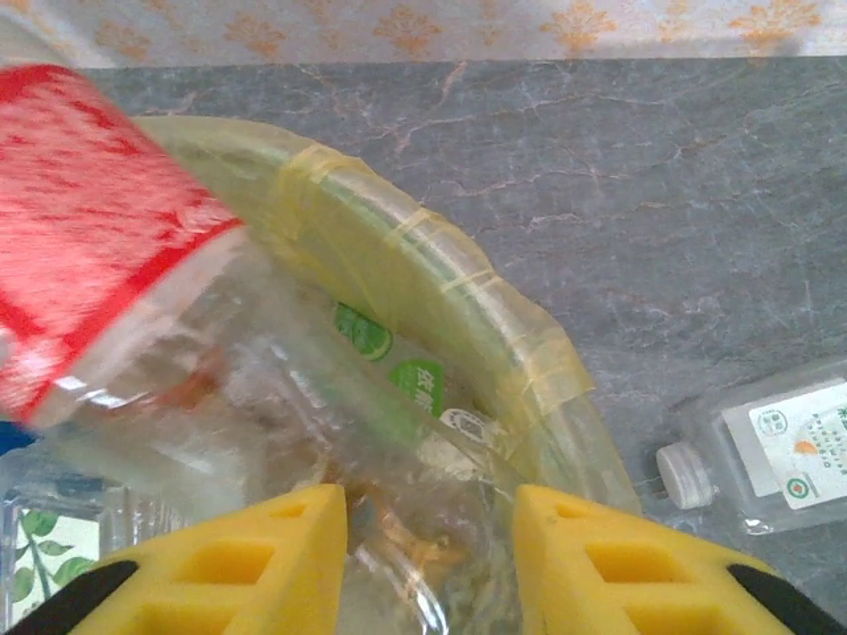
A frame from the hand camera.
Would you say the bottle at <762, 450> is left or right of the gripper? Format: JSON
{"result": "right"}
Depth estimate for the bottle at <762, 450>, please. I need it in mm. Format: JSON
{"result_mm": 309}
